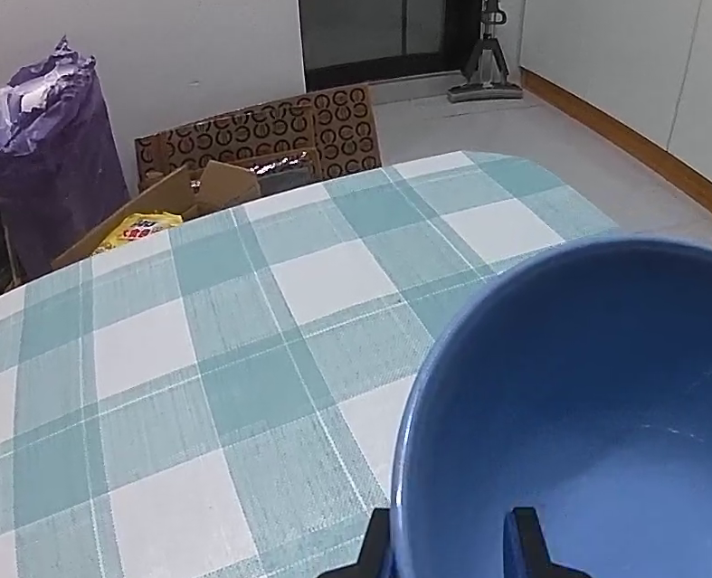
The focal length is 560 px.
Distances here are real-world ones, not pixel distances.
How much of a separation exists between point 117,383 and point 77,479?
0.078 m

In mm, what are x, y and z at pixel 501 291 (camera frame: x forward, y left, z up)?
(147, -39, 0)

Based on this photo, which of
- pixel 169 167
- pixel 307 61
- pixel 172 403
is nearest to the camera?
pixel 172 403

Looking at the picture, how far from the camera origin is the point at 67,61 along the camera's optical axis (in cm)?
80.0

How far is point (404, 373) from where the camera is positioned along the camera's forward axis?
0.344m

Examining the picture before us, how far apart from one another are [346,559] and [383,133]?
1.570 m

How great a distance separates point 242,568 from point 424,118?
1.690 meters

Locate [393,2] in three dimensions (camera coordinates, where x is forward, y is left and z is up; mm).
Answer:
(1701, -84, 974)

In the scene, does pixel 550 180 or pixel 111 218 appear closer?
pixel 550 180

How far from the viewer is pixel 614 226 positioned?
0.449m

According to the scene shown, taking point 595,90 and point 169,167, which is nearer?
point 169,167

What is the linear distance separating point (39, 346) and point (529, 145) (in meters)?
1.500

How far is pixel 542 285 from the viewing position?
0.154m

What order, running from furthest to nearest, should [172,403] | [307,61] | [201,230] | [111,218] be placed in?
[307,61], [111,218], [201,230], [172,403]

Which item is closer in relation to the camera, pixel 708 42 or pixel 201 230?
pixel 201 230

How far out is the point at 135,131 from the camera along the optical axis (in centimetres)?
104.0

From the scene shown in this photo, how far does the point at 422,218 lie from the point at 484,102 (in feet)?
5.135

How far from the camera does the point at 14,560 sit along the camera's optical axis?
260mm

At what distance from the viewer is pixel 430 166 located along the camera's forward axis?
547mm

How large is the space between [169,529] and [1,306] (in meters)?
0.318

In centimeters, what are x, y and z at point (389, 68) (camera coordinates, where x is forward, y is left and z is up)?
(184.2, -9.1, 77.7)

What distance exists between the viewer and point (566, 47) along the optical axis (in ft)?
5.382

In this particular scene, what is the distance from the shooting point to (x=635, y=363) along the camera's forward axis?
169 mm
